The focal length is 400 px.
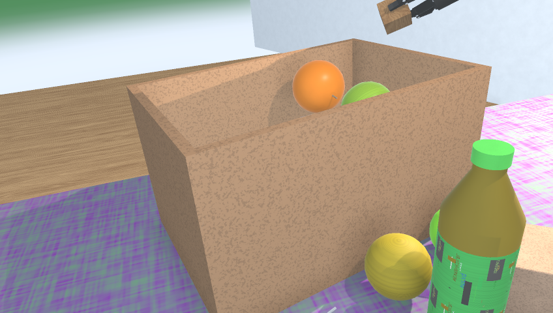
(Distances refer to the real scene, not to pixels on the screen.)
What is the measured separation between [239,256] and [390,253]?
160mm

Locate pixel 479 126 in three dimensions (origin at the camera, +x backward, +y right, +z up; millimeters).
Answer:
(-515, 258, 39)

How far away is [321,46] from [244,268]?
39.4cm

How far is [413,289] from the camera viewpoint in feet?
1.391

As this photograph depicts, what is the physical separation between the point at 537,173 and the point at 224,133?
520 millimetres

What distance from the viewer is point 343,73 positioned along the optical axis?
2.271 feet

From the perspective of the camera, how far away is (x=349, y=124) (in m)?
0.406

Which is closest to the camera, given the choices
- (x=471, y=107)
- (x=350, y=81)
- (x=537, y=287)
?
(x=537, y=287)

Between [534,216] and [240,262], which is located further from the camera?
[534,216]

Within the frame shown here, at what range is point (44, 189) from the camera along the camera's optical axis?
2433 mm

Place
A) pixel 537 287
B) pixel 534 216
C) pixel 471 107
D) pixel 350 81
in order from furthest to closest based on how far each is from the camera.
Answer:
pixel 350 81, pixel 534 216, pixel 471 107, pixel 537 287

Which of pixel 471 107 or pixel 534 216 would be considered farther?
pixel 534 216

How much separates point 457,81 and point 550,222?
0.868 ft

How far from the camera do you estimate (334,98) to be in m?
0.581

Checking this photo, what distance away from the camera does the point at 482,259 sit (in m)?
0.335

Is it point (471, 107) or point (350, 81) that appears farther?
point (350, 81)

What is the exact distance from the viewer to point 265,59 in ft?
2.003

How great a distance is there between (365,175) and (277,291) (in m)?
0.160

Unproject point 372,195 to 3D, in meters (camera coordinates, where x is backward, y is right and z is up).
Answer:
(-0.463, 0.109, -0.045)

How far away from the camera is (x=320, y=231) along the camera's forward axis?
0.442m

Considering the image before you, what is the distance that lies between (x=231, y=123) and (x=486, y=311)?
0.412 metres

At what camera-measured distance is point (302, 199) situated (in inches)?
16.23

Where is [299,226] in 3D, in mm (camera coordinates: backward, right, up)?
(-424, 24, -73)
